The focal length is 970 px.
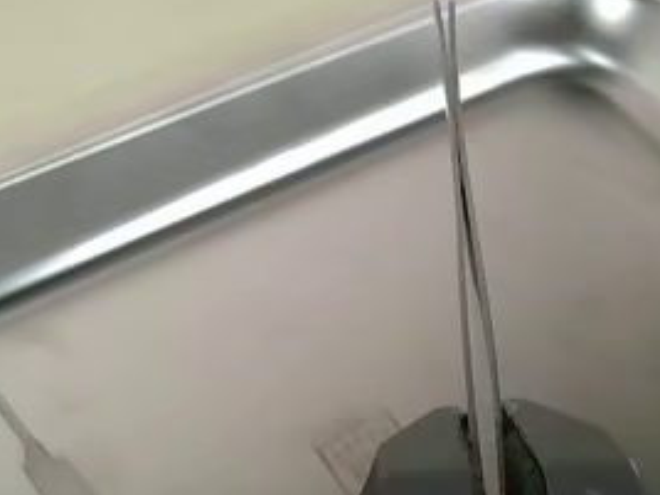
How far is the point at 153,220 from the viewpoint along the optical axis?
26.0cm

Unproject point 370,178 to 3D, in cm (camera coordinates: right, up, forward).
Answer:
(1.2, 1.9, 27.8)

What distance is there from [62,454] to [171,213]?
0.072 m

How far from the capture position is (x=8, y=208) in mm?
245

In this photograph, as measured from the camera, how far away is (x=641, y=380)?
225mm

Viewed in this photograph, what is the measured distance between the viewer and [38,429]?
0.739 feet

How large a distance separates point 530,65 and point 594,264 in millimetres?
80

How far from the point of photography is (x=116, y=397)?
9.06 inches

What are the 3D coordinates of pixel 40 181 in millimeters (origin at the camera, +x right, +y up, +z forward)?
(-72, 16, 248)

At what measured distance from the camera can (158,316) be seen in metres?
0.247

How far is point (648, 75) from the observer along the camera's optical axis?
29.6 centimetres

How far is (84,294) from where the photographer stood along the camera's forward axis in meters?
0.253

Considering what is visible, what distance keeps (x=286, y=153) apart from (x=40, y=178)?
0.066 m
